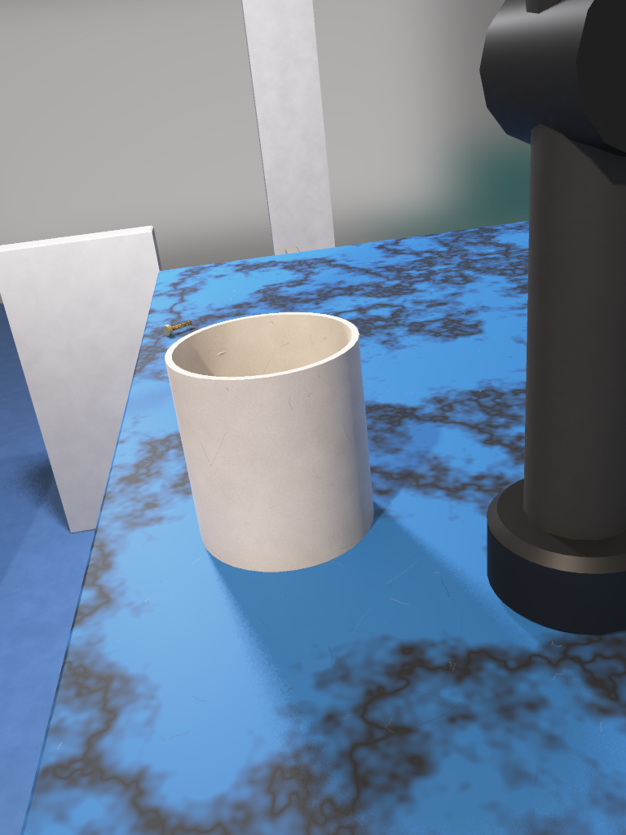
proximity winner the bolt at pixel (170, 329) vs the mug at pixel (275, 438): The mug.
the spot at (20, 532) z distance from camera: 80.1 inches.
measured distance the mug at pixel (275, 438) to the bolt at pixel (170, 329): 15.3 inches.
